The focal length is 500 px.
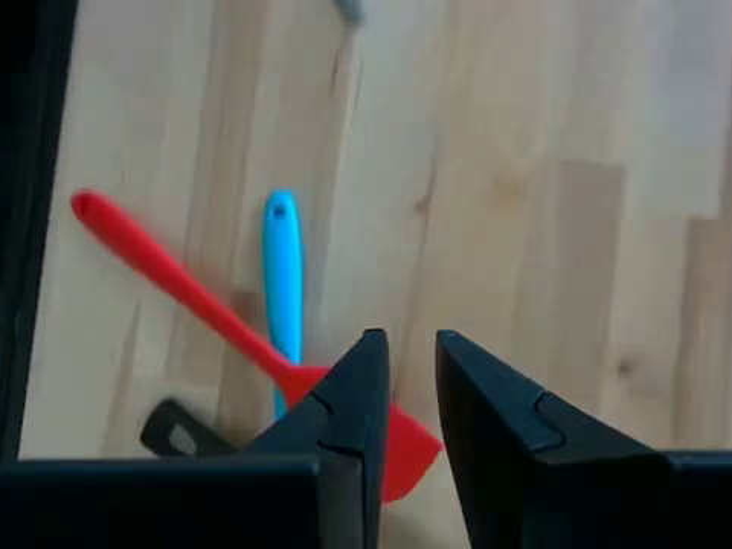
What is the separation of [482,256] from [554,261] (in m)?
0.03

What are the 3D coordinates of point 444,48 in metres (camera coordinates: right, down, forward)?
(0.037, -0.107, 0.233)

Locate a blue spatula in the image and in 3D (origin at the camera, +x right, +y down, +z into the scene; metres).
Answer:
(281, 281), at (-0.038, 0.003, 0.225)

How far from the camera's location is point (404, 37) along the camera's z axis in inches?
9.22

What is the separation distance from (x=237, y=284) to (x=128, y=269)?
54 millimetres

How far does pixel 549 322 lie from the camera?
22.7 centimetres

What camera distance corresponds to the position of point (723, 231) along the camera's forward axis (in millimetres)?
221

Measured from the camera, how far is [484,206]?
230 millimetres

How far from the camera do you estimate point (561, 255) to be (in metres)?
0.23

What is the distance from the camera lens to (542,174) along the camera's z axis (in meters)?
0.23

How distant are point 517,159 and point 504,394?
178mm

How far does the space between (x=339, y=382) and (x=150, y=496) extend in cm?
4.5

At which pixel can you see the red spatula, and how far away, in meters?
(194,307), 0.229 meters

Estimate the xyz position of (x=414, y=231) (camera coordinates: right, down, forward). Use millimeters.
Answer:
(23, -20, 232)

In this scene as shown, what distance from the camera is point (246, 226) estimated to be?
239mm

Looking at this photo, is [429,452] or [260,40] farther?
[260,40]

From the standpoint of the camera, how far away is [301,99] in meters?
0.24

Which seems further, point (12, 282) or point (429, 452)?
point (12, 282)

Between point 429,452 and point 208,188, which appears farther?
point 208,188
